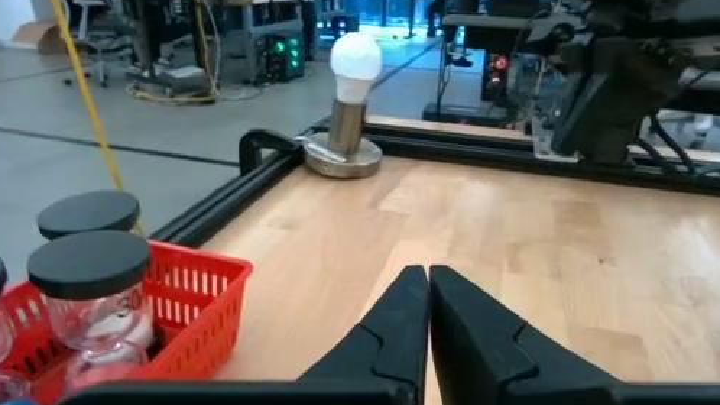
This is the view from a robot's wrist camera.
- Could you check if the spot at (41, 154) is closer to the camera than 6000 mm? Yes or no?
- Yes
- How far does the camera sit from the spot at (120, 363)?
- Approximately 220 mm
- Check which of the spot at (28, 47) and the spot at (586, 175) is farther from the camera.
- The spot at (28, 47)
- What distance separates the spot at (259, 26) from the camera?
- Approximately 3959 mm
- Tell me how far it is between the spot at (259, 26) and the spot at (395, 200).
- Approximately 3869 mm
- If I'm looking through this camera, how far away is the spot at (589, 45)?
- Approximately 297 mm
